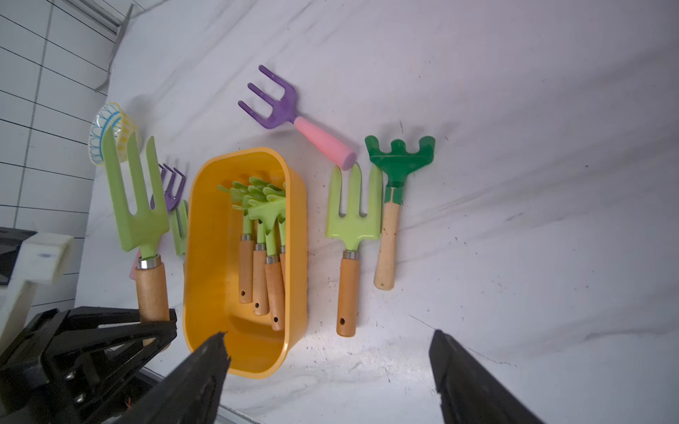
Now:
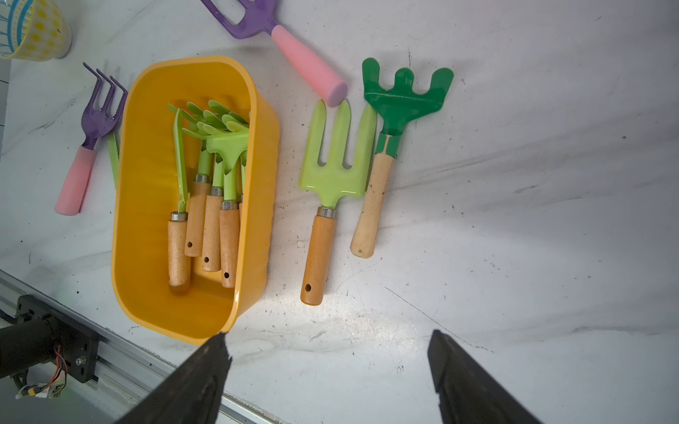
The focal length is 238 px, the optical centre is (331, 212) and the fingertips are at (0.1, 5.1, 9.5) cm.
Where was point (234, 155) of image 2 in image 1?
[272, 218]
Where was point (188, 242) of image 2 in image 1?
[241, 292]
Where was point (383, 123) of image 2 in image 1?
[388, 177]
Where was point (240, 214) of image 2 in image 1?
[282, 265]
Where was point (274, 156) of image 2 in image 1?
[304, 213]
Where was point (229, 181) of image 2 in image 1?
[270, 239]
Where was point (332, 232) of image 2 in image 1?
[357, 271]
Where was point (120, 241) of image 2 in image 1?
[188, 295]
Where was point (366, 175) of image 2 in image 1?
[379, 220]
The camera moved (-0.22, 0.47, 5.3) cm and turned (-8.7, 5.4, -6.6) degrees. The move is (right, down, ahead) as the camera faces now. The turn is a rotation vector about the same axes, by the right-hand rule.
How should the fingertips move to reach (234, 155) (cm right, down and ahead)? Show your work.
Same point in image 1: (272, 218)
Lens distortion: small, but non-square pixels can throw off triangulation
Depth: about 25.5 cm
Right of the camera: about -10.4 cm
Down from the camera: about -5.7 cm
Offset = (right, down, depth) - fingertips = (-10.4, -5.7, 25.5) - (0.1, 5.1, 9.5) = (-10.5, -10.8, 16.0) cm
Between the fingers? no
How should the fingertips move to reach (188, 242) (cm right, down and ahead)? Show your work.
Same point in image 1: (241, 292)
Lens distortion: small
Without the rotation = (241, 292) rotated by (8.7, -5.4, 6.6) degrees = (211, 244)
Disparity in x = 211 - 188 = 23 px
Pixels from centre = 211 - 331 = -120 px
Depth = (focal length * move right - pixels from centre * move ahead) / disparity = (238 * (-0.22) - (-120) * 5.3) / 23 = (-52.36 - (-636)) / 23 = 583.64 / 23 = 25.4 cm
Right of the camera = (x - centre x) * depth / focal length = (188 - 331) * 25.4 / 238 = -15.3 cm
Down from the camera = (y - centre y) * depth / focal length = (242 - 212) * 25.4 / 238 = 3.2 cm
Offset = (right, down, depth) - fingertips = (-15.3, 3.2, 25.4) - (0.1, 5.1, 9.5) = (-15.4, -1.9, 15.9) cm
Between the fingers? no
